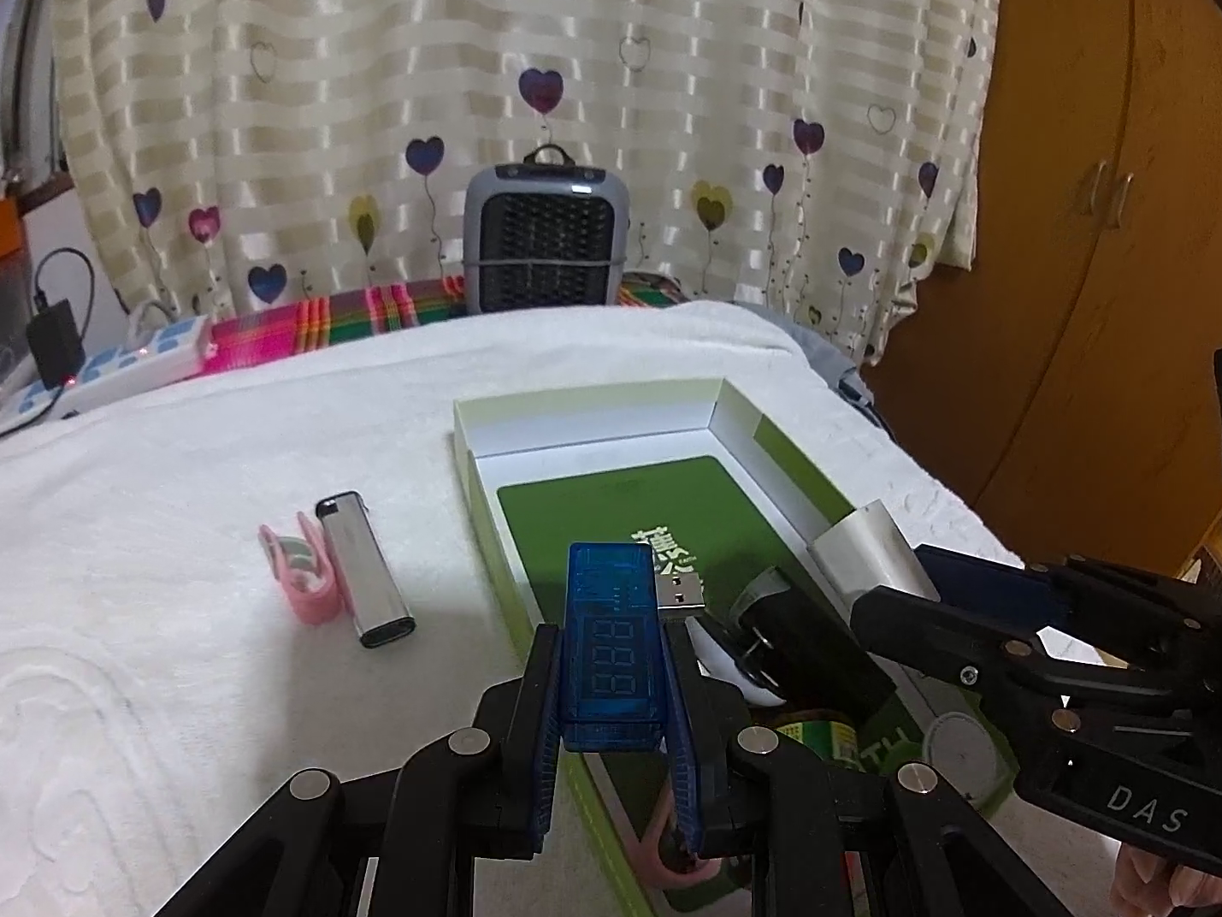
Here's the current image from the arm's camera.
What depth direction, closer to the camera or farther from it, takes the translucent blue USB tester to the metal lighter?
farther
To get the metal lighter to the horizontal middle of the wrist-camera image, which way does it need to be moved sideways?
right
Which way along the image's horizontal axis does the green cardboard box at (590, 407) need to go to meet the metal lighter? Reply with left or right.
left
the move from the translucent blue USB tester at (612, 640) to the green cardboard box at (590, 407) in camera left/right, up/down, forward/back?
left by 0.9 cm / up by 7.6 cm / forward by 14.6 cm
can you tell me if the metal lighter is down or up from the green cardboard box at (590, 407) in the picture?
down
